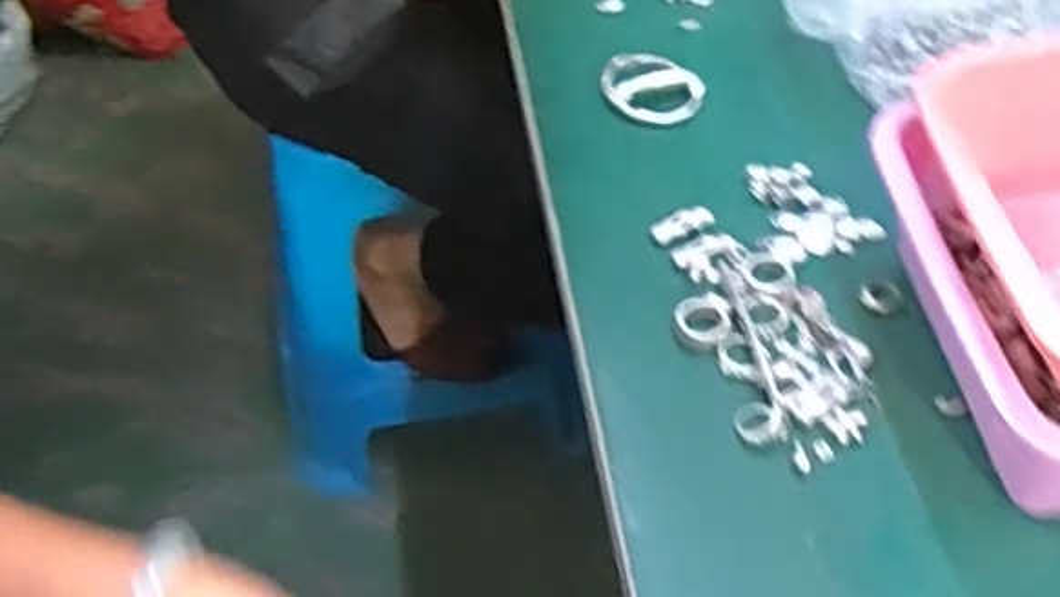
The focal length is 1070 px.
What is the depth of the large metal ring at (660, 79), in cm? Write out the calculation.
Edges: (601, 71), (703, 105)
Real size ≈ 6.7 cm
Size in pixels = √((703 - 601)² + (105 - 71)²) = 108 px
Depth = focal length × real size / size in pixels = 1070 × 6.7 / 108 = 66.4 cm
